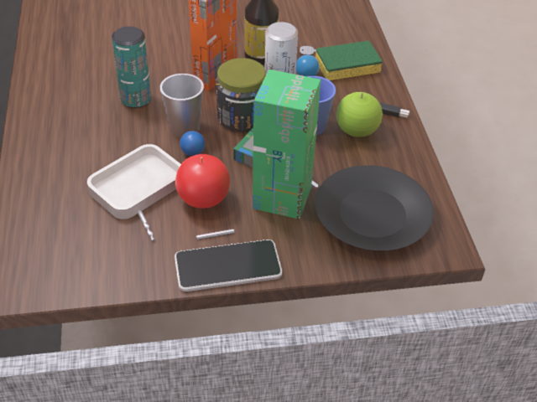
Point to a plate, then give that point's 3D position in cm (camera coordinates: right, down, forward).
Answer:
[374, 208], at (16.0, 1.1, 118.0)

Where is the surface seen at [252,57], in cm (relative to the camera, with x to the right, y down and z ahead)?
(-3.0, -26.3, 142.6)

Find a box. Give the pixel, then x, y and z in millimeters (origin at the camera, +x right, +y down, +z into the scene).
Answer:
(284, 142), at (22, -80, 1067)

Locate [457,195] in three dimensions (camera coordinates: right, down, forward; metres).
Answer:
(0.598, -0.017, 2.472)

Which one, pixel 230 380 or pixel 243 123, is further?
pixel 243 123

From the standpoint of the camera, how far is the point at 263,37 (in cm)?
139.0

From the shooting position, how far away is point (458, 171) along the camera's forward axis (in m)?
2.550

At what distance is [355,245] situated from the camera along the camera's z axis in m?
1.107

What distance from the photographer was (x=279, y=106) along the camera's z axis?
3.362 feet

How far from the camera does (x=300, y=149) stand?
1067mm

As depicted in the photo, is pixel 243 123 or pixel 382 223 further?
pixel 243 123

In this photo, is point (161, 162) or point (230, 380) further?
point (161, 162)

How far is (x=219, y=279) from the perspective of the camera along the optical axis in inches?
42.23

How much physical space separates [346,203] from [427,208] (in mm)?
121

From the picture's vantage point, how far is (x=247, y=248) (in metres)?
1.113

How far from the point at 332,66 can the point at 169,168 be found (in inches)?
14.45

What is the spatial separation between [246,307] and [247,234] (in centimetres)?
103.5

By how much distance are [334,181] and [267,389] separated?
1.608ft

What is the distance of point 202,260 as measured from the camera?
43.10 inches
